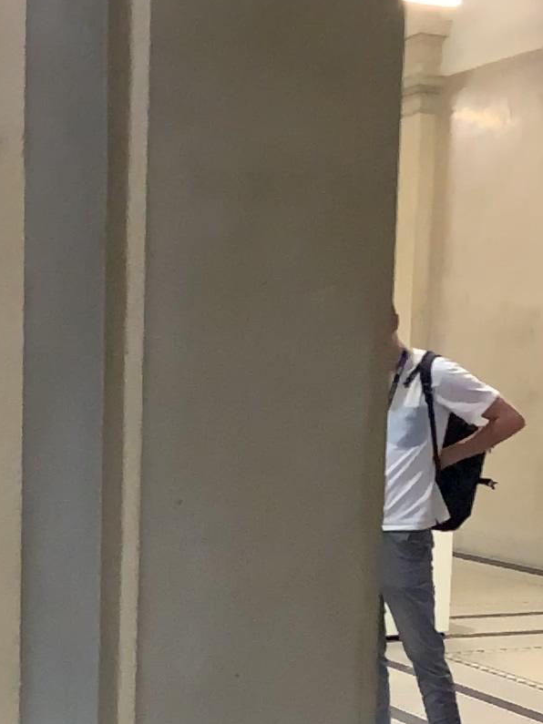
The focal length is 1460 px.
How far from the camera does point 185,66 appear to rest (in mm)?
2904

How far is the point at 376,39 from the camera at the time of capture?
3.31 metres

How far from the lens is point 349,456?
3.22 m

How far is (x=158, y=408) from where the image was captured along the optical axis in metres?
2.88

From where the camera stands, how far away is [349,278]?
3218 millimetres

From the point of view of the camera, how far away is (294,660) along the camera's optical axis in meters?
3.03

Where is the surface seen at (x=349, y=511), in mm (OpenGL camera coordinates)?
(171, -327, -3209)

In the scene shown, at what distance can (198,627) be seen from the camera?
2924 mm

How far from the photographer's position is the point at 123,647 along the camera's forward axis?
2.90 m

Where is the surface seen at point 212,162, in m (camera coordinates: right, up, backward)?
(-0.12, 0.39, -2.93)

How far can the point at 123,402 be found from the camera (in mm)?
2919

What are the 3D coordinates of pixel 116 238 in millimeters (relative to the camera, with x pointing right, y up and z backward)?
(-312, 248, -2958)
